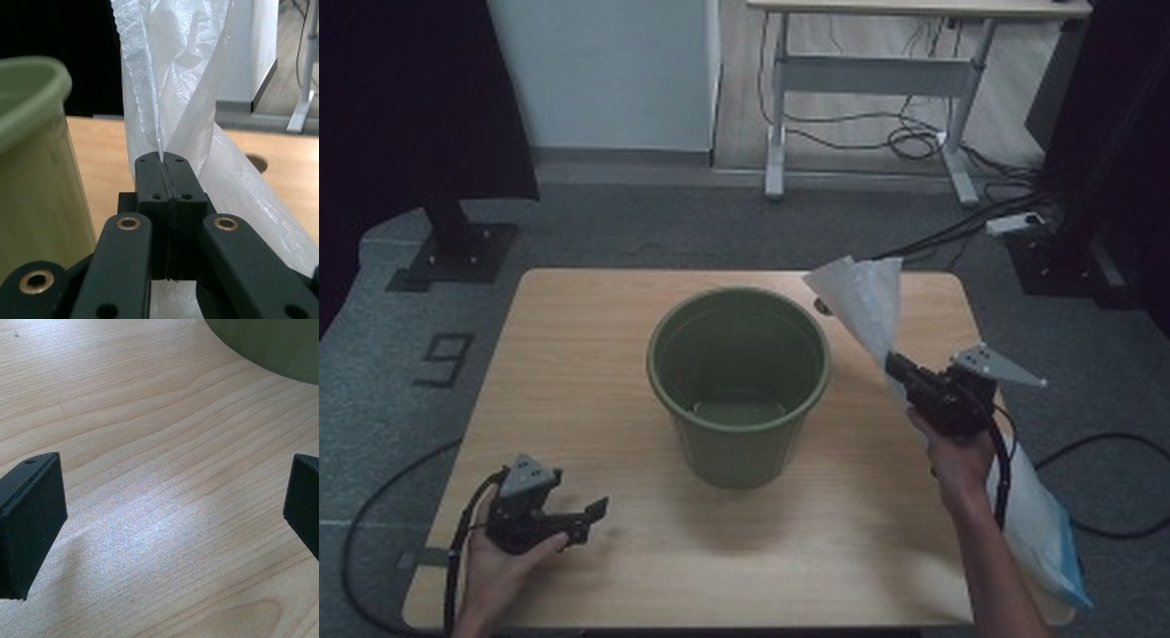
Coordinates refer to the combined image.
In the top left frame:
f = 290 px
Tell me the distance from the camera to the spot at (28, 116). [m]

Roughly 0.13 m

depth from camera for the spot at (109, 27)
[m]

Roughly 1.45 m

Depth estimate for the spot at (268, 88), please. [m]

Roughly 2.02 m

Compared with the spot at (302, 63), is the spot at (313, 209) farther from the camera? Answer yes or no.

No

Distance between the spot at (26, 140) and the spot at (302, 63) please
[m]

Roughly 2.54 m

